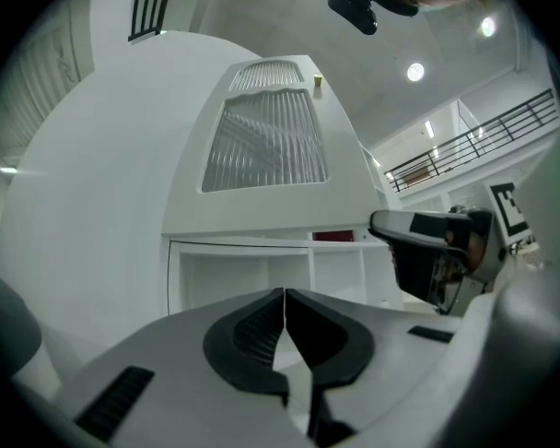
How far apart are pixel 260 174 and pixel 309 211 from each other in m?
0.084

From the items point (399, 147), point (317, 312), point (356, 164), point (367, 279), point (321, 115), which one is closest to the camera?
point (317, 312)

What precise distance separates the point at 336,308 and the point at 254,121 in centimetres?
28.2

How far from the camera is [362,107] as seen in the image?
3854 millimetres

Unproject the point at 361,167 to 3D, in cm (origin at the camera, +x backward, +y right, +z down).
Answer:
(-15.8, 10.7, -7.4)

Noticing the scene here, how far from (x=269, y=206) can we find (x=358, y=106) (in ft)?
21.321

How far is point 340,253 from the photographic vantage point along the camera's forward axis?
75.4 cm

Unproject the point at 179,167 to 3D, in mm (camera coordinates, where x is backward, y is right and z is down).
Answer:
(-202, -176, -98)

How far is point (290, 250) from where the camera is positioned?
0.956 ft

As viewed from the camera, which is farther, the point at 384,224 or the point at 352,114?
the point at 352,114

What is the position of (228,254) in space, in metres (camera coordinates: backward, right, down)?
(-0.228, -0.087, 0.053)

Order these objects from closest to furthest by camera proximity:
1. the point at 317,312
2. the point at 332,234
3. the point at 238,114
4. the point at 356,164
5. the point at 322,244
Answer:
the point at 317,312 < the point at 356,164 < the point at 238,114 < the point at 322,244 < the point at 332,234

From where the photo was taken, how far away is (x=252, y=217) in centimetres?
15.7

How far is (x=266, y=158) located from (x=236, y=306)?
0.181 meters

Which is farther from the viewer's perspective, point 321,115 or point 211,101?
point 211,101

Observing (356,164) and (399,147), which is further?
(399,147)

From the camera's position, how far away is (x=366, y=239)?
573 millimetres

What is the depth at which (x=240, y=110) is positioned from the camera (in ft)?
0.740

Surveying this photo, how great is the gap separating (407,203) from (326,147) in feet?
13.994

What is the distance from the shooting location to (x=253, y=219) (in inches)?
6.19

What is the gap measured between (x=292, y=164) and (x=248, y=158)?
0.068 meters

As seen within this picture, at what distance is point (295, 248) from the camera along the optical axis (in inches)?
11.72

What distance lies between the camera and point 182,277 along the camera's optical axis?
197 mm
